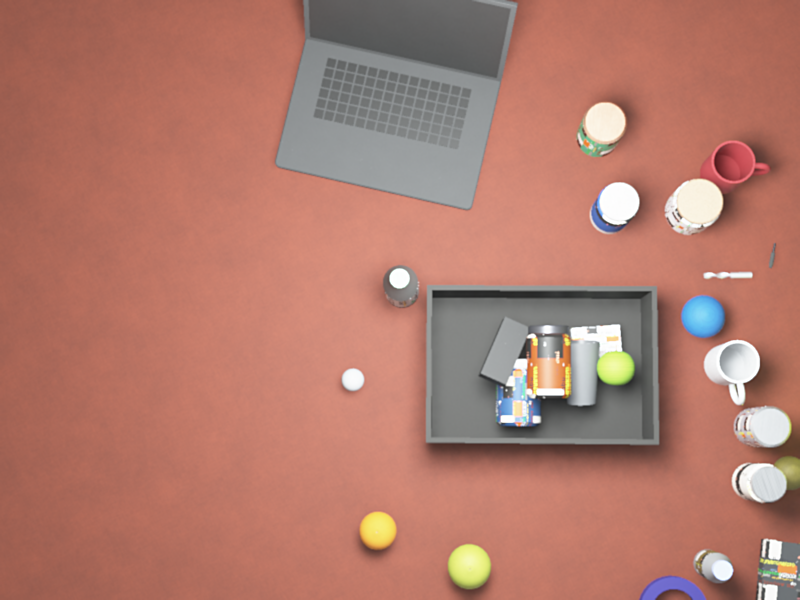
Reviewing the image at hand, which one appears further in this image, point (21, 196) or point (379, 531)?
point (21, 196)

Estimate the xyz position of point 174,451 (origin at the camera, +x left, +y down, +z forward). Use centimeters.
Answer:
(39.3, 26.4, 220.7)

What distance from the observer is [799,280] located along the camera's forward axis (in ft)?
7.25

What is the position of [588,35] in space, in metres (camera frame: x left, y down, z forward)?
(-0.337, -0.473, 2.269)

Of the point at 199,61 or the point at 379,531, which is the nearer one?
the point at 379,531

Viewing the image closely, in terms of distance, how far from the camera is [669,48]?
226.3cm

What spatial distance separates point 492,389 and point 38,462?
0.80 m

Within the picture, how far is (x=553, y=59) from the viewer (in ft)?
7.43

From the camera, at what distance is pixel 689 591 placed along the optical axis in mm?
2133

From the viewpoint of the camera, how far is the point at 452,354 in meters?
2.21

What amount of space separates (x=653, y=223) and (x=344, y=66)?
614mm

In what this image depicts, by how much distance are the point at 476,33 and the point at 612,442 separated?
720mm

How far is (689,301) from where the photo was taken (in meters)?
2.17

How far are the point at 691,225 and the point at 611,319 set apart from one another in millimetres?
213

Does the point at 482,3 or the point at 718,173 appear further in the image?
the point at 718,173

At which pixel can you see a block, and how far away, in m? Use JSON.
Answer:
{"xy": [504, 352], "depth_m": 2.101}

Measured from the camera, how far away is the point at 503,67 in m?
2.21

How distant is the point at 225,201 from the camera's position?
2.25 meters
